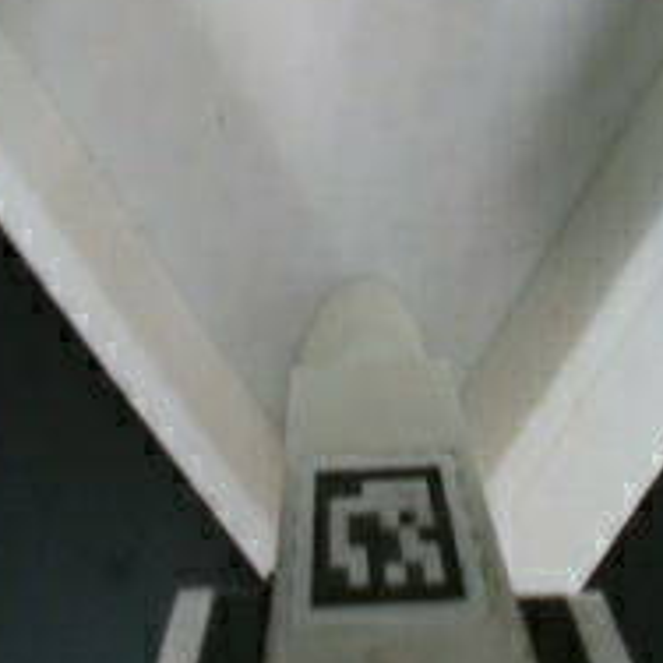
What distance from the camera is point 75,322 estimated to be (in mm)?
106

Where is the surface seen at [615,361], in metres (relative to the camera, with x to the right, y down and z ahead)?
(0.059, 0.003, 0.114)

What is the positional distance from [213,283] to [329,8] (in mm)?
45

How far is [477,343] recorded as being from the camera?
0.140 m

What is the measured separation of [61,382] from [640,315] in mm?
131

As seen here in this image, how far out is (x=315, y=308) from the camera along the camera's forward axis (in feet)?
0.447

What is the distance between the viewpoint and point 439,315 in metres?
0.138

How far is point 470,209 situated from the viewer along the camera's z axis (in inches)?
5.26

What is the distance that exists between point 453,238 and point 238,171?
52mm

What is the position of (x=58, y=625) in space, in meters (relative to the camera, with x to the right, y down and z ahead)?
(-0.072, 0.044, 0.150)

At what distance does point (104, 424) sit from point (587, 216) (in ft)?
0.394

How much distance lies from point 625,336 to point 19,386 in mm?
138

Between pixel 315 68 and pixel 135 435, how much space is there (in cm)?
6.8

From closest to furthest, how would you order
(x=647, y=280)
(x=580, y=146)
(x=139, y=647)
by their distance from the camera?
(x=647, y=280) < (x=580, y=146) < (x=139, y=647)

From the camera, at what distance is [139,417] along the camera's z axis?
0.461 ft

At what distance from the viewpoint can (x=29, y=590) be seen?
0.148m

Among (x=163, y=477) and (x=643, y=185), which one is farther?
(x=163, y=477)

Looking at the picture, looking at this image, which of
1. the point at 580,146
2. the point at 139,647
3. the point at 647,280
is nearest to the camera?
the point at 647,280

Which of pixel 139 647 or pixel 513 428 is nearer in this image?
pixel 513 428

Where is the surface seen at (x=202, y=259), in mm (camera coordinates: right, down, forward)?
(-30, -10, 133)

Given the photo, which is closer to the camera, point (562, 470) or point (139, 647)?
point (562, 470)

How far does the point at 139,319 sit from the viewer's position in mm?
112

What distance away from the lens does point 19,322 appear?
0.135 meters
